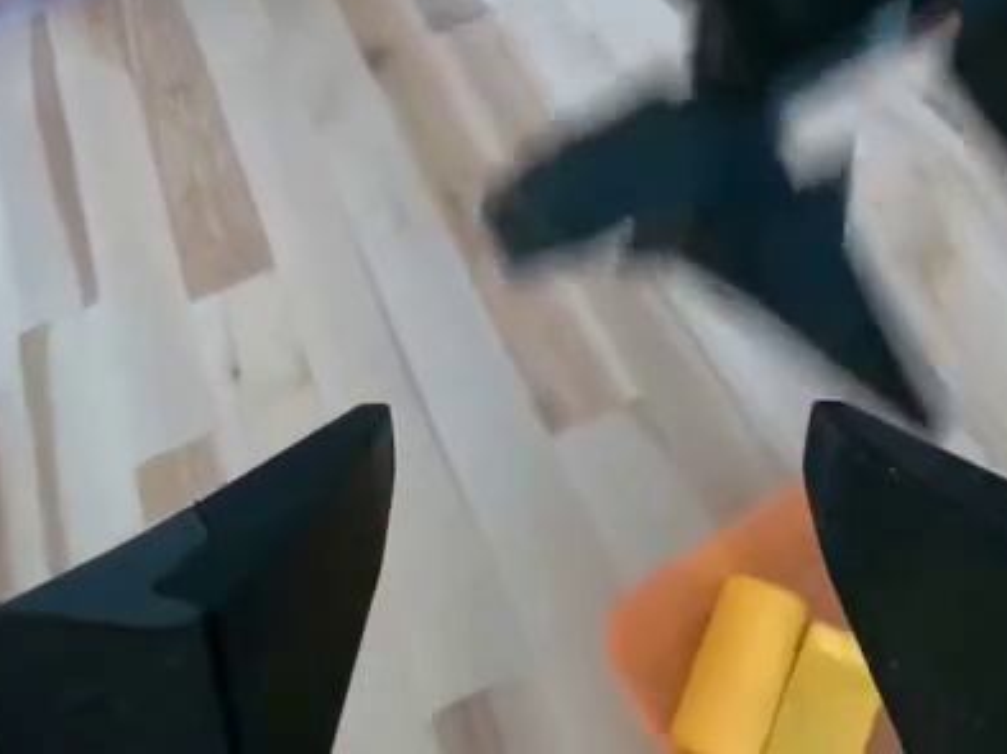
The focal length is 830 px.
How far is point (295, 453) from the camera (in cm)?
8.9
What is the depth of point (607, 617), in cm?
32.5
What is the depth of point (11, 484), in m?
0.38
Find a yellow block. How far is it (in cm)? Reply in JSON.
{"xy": [760, 614], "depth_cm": 28.2}
